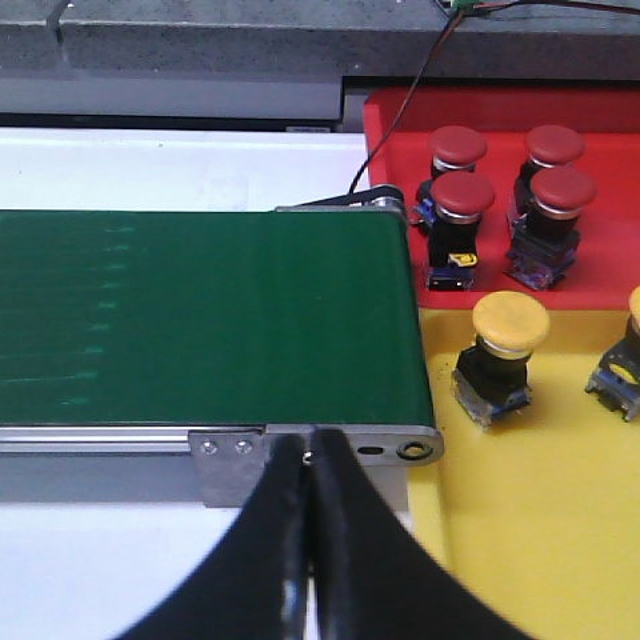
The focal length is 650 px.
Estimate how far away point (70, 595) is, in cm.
31.1
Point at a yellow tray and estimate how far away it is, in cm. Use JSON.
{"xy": [587, 520], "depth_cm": 33.3}
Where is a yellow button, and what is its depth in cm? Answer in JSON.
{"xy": [511, 320], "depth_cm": 32.4}
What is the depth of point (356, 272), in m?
0.358
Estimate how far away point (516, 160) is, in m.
0.546
